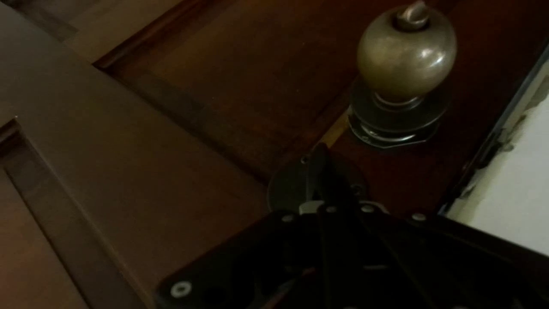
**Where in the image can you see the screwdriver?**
I can't see the screwdriver here.

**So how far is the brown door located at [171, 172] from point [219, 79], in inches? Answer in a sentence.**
From the brown door located at [171, 172] to point [219, 79] it is 4.9 inches.

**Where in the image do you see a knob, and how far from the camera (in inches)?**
[405, 56], 6.5 inches

